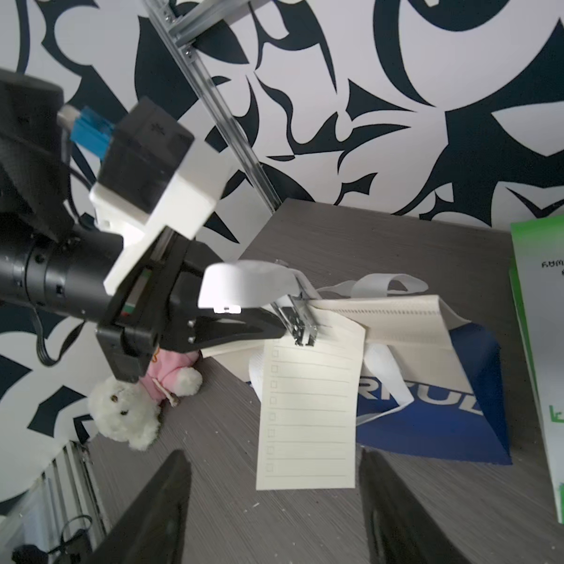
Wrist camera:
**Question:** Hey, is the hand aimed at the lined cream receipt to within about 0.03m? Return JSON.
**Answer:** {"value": false}

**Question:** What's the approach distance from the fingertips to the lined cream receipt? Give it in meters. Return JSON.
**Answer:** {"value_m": 0.108}

